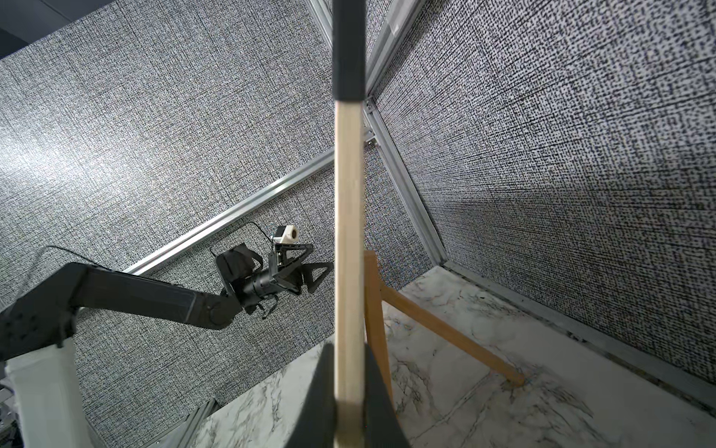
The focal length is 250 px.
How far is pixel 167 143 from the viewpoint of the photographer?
2.015 feet

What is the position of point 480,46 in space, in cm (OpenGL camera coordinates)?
(14.2, 19.3, -29.4)

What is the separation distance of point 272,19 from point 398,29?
0.447 metres

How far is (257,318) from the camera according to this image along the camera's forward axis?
703 mm

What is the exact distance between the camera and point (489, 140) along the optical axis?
0.357 meters

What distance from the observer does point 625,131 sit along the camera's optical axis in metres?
0.206

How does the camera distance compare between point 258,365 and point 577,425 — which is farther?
point 258,365

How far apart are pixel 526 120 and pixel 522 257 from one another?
21.1cm

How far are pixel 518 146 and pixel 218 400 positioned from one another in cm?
88.8

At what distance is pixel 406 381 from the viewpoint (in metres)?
0.437

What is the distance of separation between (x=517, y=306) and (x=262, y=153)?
2.129 ft

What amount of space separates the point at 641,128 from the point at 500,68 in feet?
0.468

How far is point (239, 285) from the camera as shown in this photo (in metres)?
0.506

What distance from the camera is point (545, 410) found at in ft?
0.978

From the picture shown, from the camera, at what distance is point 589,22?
0.636 feet

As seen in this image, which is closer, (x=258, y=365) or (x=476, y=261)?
(x=476, y=261)

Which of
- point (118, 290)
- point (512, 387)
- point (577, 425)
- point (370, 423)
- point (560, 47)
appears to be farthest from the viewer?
point (118, 290)

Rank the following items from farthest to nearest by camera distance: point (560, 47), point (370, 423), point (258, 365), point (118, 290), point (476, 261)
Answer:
point (258, 365) → point (476, 261) → point (118, 290) → point (560, 47) → point (370, 423)

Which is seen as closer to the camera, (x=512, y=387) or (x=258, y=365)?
(x=512, y=387)

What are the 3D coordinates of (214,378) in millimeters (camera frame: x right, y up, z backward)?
(-397, -395, -694)

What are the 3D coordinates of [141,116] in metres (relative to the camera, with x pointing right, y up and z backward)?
(-0.535, 0.247, -0.598)

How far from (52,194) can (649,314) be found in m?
1.091

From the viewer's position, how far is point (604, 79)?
20.4 cm
